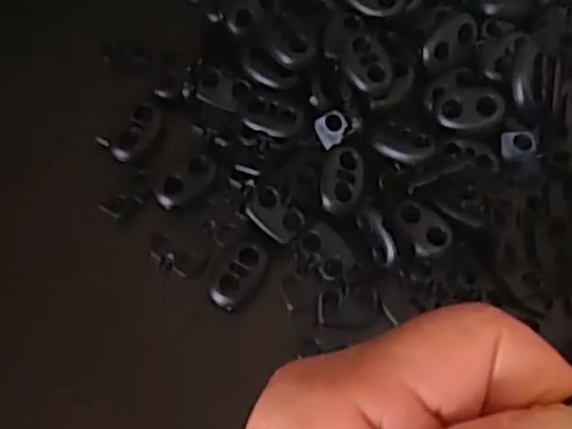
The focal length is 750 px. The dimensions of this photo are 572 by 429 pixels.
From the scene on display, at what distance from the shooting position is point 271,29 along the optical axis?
237 millimetres

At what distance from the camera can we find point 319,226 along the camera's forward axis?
226 mm

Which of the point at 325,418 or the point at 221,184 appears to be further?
the point at 221,184

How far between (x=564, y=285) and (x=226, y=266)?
0.335 ft

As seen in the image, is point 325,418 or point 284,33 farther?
point 284,33

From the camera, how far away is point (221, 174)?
231 millimetres

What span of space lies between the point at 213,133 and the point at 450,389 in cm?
11.9

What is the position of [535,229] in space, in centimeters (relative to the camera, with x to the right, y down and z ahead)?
(7.6, 0.5, 23.0)

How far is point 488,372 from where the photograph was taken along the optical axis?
5.94 inches

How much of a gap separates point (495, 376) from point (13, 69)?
1.477 ft

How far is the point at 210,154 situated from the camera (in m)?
0.233

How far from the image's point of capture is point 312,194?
0.749ft

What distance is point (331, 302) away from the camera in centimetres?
22.0

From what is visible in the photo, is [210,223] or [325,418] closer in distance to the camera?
[325,418]

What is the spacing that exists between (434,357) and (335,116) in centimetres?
10.4

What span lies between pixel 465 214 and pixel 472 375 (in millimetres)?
84

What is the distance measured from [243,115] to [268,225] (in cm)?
3.7

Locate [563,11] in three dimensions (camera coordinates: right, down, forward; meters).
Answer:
(0.093, -0.068, 0.252)

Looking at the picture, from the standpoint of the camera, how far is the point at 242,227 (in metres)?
0.228

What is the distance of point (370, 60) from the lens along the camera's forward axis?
0.232 m

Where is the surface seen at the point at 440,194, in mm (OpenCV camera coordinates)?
(47, -6, 228)
